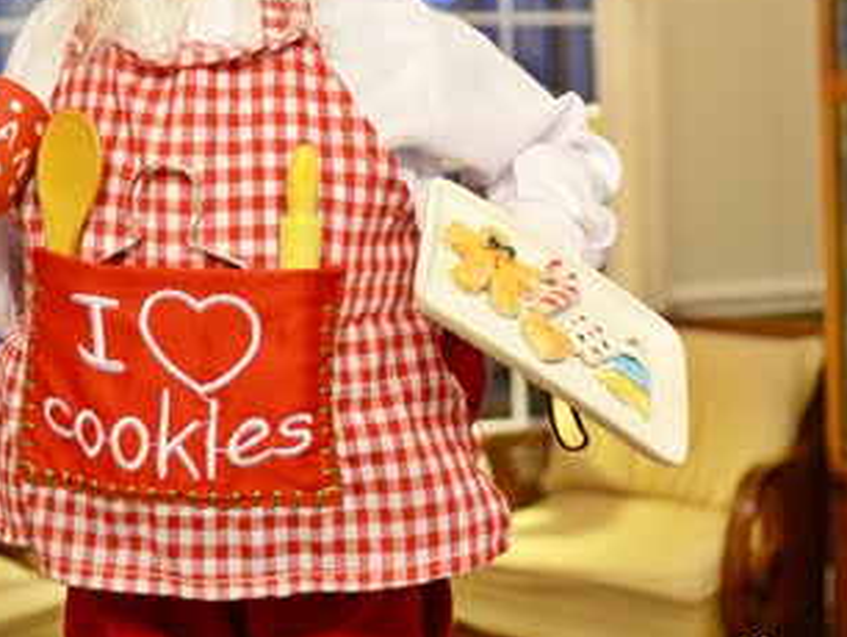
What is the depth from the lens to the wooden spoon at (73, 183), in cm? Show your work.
Edges: (81, 111), (52, 252)
Real size across the line of sight ~ 10.9 cm
Apparent size = sqrt((81 - 52)**2 + (252 - 111)**2) = 144 px
Focal length ~ 1600 px
Distance = focal length * real size / apparent size = 1600 * 10.9 / 144 = 121.1 cm
